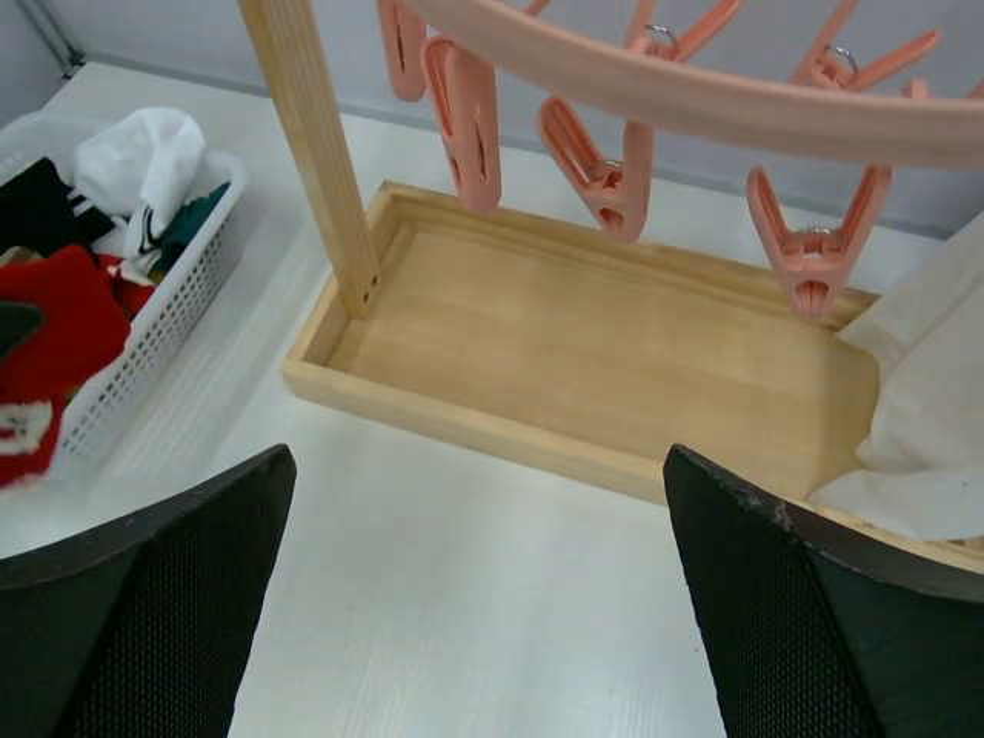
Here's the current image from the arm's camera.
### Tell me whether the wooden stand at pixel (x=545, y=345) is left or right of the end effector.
right

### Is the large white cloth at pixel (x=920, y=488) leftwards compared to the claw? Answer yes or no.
no

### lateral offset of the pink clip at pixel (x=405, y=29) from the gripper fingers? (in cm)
3.0cm to the left

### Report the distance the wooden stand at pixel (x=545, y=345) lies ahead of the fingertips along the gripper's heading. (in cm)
approximately 31.3cm

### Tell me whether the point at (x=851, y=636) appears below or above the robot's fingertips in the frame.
below

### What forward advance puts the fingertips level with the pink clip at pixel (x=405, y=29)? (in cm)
approximately 17.6cm

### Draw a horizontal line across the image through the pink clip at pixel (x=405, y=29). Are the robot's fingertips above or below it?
below

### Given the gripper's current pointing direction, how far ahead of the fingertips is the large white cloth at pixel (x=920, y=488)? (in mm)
approximately 115mm

